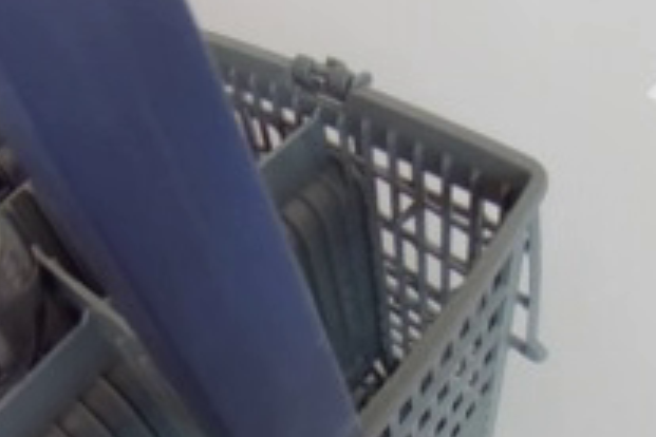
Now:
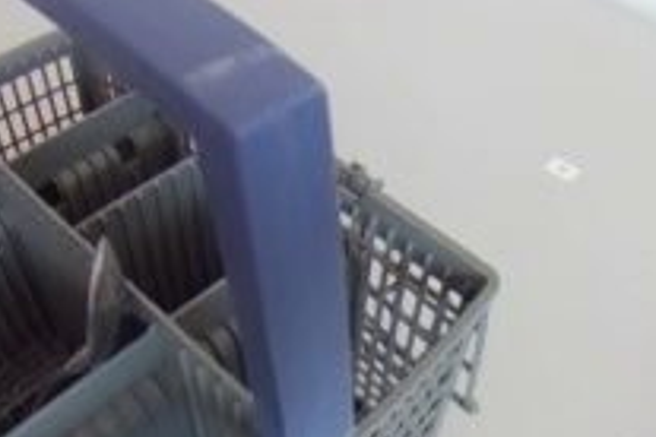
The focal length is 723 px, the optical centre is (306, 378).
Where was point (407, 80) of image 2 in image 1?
[487, 7]
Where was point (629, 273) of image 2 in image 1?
out of view
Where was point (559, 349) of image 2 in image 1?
out of view
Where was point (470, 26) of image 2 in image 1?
out of view
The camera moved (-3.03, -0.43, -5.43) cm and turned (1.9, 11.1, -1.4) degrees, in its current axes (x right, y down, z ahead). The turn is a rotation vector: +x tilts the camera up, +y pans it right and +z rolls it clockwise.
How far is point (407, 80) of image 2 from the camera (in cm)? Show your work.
In image 1: (487, 7)
Lens distortion: too large to triangulate
Estimated depth ≈ 44.6 cm
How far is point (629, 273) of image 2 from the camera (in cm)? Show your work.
In image 1: out of view, so can't triangulate
Estimated depth ≈ 35.2 cm
